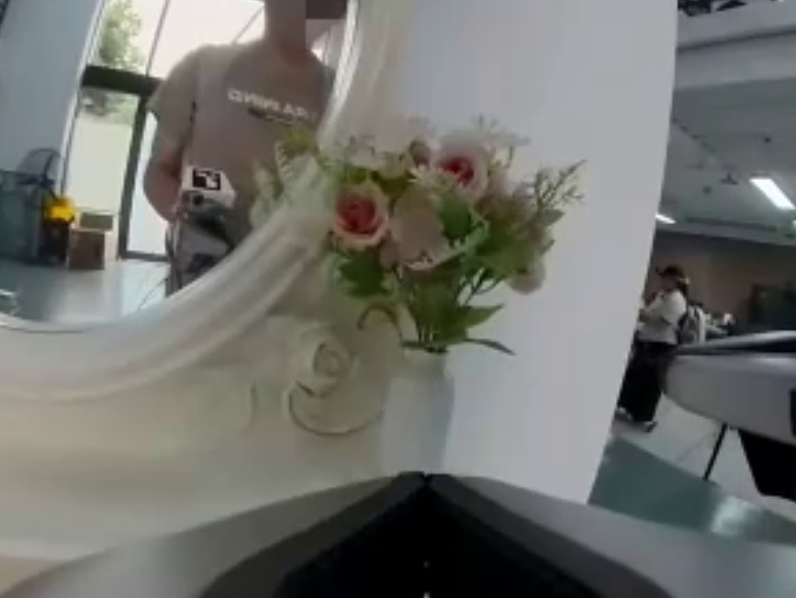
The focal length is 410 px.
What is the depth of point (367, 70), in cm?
33.5
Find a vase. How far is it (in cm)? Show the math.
Location: (422, 395)
Endpoints: (383, 407), (451, 419)
Size in the image = sqrt((451 - 383)^2 + (419 - 407)^2) = 69 px
Physical size: about 5.9 cm
Distance = focal length * physical size / size in the image = 410 * 5.9 / 69 = 35.1 cm
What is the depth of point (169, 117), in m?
0.30
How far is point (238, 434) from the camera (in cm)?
34.4
